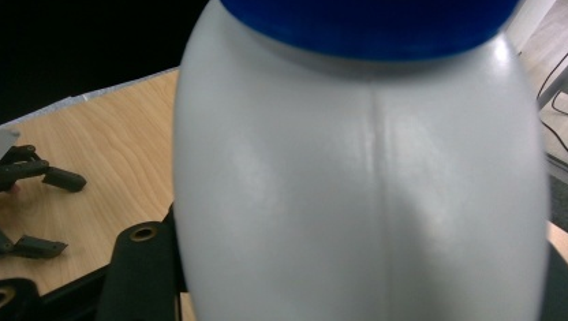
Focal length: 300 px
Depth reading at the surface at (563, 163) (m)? 1.291 m
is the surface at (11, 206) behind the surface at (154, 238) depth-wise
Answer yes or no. yes
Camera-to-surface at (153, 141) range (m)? 0.431 m
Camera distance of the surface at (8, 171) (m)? 0.305 m
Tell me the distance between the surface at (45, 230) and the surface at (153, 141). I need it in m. 0.166 m
